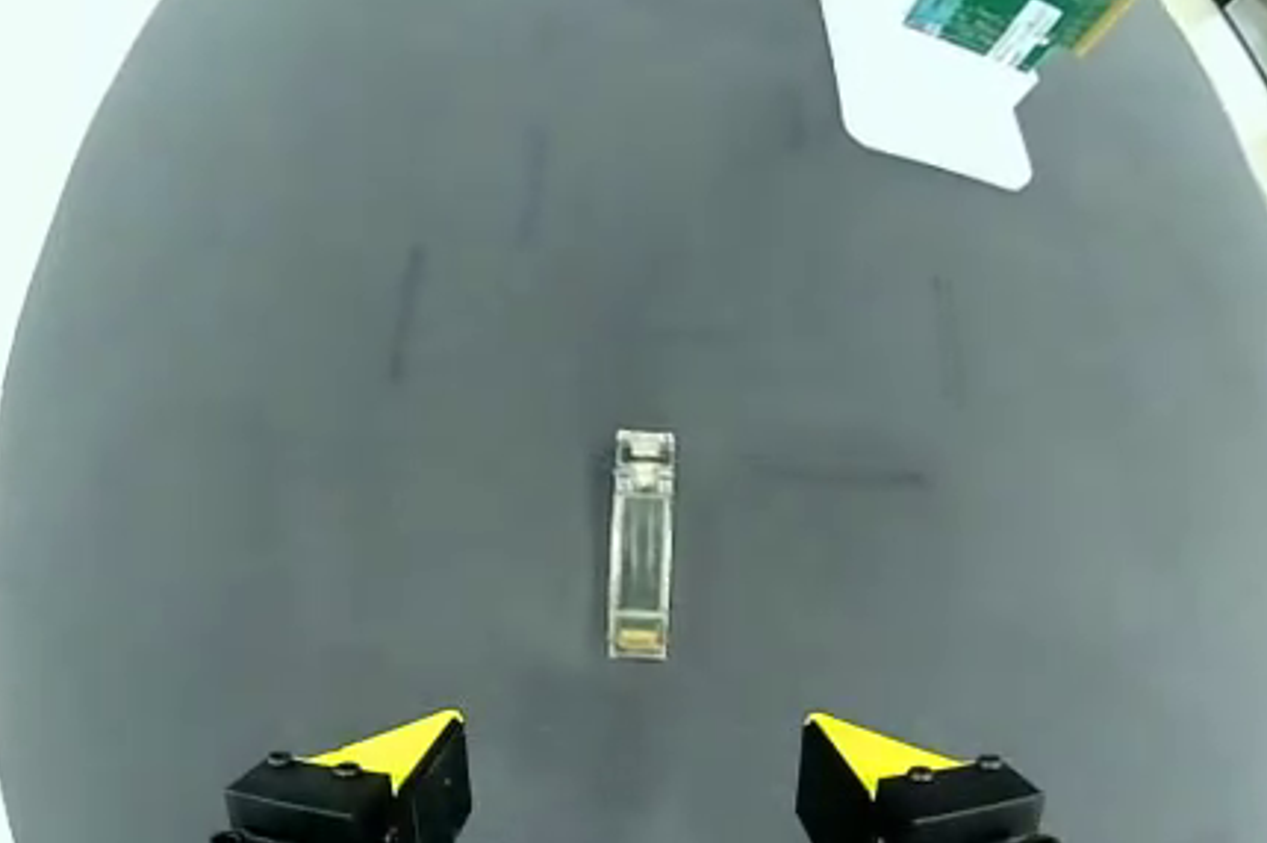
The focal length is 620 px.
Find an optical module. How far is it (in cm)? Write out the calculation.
Pixel: (637, 546)
Endpoints: (636, 658), (646, 431)
Size in the image = √((646 − 636)² + (658 − 431)²) = 227 px
Real size ≈ 5.8 cm
Distance = focal length × real size ÷ size in the image = 620 × 5.8 ÷ 227 = 15.8 cm
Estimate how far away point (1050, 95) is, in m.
0.206
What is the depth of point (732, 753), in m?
0.155
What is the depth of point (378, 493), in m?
0.153
